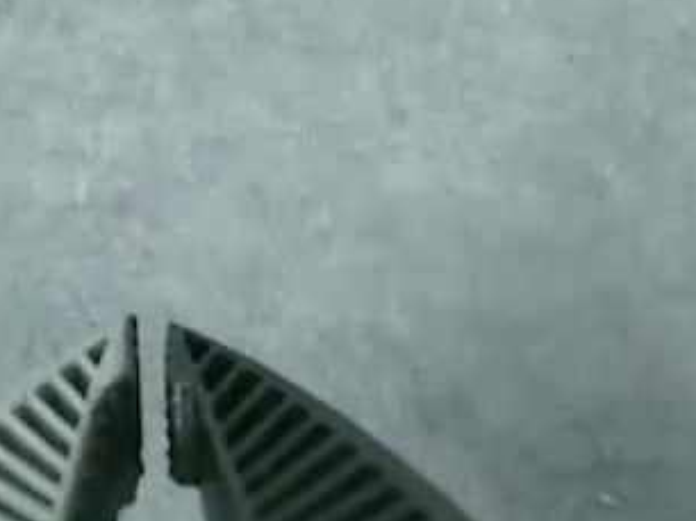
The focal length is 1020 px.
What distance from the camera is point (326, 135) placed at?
0.981 feet

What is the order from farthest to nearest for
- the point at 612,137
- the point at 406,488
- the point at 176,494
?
the point at 612,137 > the point at 176,494 > the point at 406,488

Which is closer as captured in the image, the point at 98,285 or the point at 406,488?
the point at 406,488

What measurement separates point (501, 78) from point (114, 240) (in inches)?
4.85

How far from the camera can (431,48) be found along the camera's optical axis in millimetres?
310

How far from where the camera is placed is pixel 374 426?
0.274 m

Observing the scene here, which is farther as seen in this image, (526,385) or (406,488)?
(526,385)

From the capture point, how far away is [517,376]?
0.923 ft

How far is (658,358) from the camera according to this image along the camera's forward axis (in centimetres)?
28.6

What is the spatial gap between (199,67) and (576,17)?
0.378ft

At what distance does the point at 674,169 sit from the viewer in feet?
0.996

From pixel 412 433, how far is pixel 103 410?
17.0 centimetres

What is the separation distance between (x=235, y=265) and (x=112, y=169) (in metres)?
0.046

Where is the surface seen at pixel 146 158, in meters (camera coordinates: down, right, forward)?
(-0.030, -0.058, 0.293)

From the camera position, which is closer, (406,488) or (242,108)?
(406,488)

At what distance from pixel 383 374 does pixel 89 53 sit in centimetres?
12.9

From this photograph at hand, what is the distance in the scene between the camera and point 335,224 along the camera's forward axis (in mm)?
290

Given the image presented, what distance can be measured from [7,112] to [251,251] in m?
0.085

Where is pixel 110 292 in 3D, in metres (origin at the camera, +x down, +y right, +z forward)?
(0.009, -0.065, 0.280)

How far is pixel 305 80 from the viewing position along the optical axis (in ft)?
0.998

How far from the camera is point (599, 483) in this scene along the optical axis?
0.274m

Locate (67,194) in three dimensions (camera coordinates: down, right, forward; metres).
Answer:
(-0.019, -0.080, 0.288)

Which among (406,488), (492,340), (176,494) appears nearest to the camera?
(406,488)
